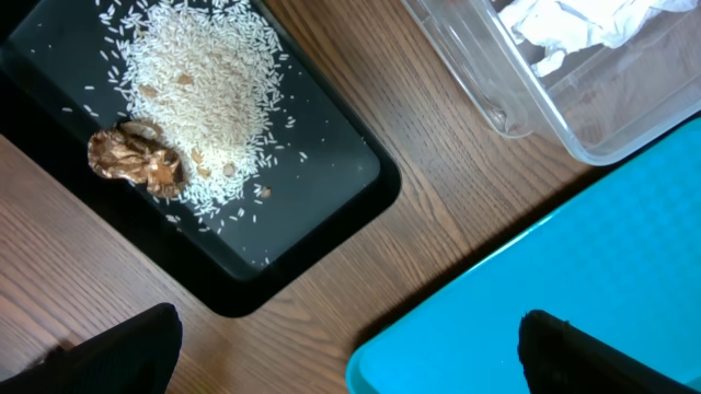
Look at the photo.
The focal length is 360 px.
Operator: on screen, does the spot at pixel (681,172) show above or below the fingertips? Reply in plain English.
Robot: The spot at pixel (681,172) appears above the fingertips in the picture.
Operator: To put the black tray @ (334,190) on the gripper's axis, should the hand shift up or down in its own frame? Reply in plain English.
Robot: In the gripper's frame, the vertical direction toward the black tray @ (334,190) is down.
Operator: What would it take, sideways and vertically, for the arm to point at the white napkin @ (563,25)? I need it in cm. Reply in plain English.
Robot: Jog 13.6 cm to the right and 7.2 cm up.
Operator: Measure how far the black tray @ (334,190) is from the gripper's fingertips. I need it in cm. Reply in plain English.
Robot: 20.5 cm, roughly.
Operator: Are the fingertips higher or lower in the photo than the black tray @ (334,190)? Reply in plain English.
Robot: In the photo, the fingertips appear lower than the black tray @ (334,190).
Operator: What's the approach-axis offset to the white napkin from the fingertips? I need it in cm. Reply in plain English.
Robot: 18.2 cm or so.
